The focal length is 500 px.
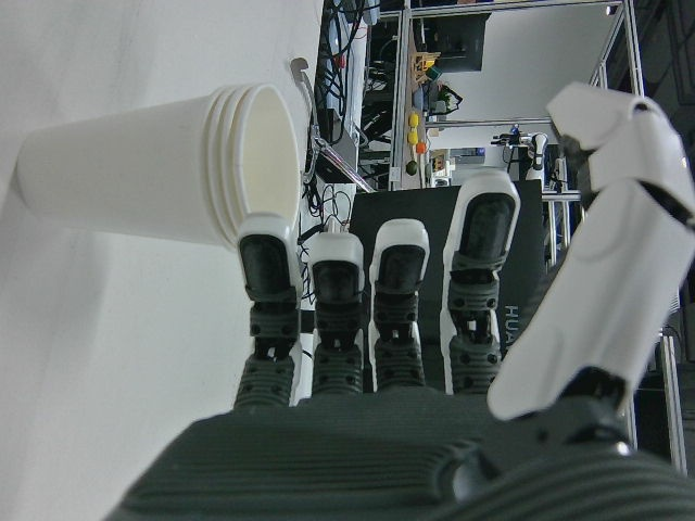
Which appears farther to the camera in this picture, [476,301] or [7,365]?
[7,365]

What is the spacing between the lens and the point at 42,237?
0.868 feet

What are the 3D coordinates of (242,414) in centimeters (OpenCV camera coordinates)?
(-1.8, 2.6, 8.6)

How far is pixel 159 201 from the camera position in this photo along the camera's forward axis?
224mm

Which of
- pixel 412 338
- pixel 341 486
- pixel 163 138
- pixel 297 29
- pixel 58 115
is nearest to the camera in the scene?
pixel 341 486

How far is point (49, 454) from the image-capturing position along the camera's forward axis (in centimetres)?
27.0

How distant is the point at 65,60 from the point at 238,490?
0.952 ft

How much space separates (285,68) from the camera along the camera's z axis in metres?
0.627

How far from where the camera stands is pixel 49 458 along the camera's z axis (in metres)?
0.270

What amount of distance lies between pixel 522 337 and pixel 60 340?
0.274m

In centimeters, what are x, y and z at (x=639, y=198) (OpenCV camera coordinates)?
(4.3, -1.0, 7.4)

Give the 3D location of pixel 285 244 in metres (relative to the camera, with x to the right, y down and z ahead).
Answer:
(-0.020, -0.006, 0.159)

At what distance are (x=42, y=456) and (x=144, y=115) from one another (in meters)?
0.187

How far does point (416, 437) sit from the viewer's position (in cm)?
7.6

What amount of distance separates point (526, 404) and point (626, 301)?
2.0cm

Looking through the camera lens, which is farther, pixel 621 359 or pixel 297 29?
pixel 297 29

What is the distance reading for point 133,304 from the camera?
339 mm

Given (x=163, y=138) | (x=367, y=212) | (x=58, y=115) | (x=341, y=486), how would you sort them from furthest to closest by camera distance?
(x=367, y=212) → (x=58, y=115) → (x=163, y=138) → (x=341, y=486)

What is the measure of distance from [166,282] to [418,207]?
0.558 metres

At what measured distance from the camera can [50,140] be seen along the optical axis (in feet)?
0.808

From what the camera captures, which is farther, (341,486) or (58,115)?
(58,115)

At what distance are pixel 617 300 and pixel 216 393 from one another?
43.3 cm

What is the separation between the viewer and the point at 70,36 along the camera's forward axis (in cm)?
28.0
